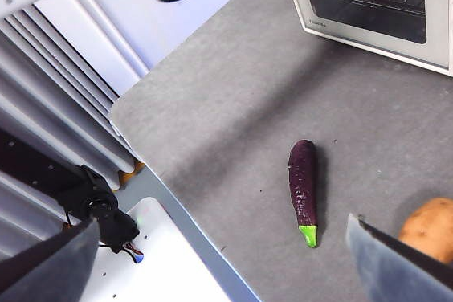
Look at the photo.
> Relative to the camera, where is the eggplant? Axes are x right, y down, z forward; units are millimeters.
[113, -1, 542]
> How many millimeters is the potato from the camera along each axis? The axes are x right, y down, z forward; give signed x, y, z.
[226, 79, 391]
